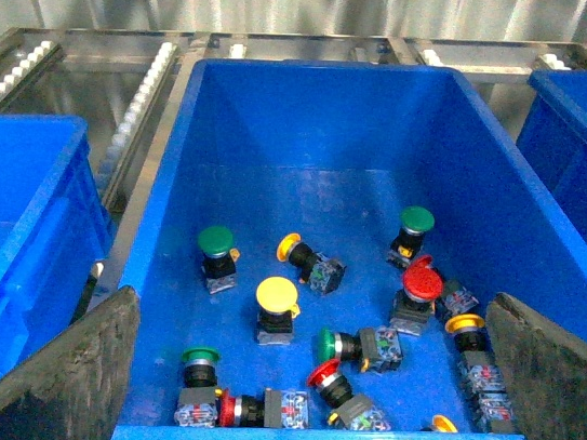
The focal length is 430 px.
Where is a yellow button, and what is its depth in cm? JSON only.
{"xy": [277, 293], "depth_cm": 43.3}
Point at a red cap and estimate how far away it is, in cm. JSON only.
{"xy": [424, 282], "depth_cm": 43.1}
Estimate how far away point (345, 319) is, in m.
0.467
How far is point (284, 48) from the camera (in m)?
0.984
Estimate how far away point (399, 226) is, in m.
0.597
